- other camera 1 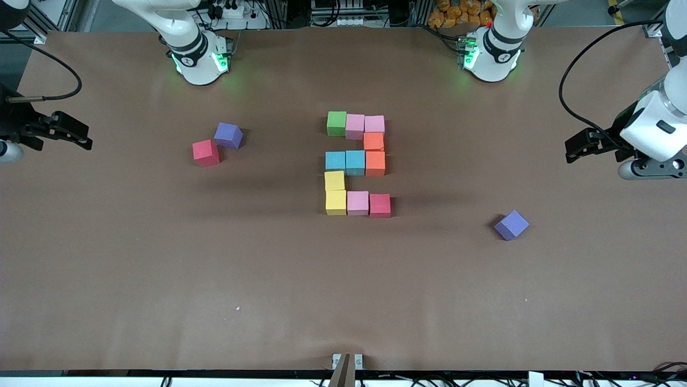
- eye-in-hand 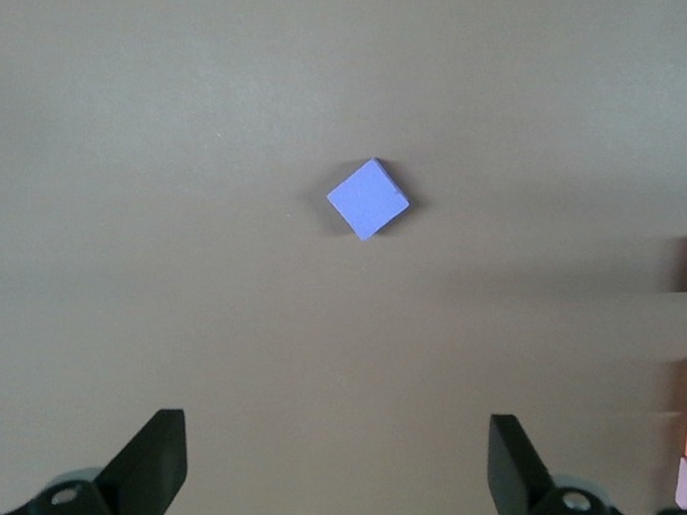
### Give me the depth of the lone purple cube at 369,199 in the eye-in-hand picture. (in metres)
0.508m

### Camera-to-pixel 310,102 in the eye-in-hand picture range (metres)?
0.553m

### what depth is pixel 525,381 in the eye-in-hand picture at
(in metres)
0.594m

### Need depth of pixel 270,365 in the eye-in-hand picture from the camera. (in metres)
0.623m

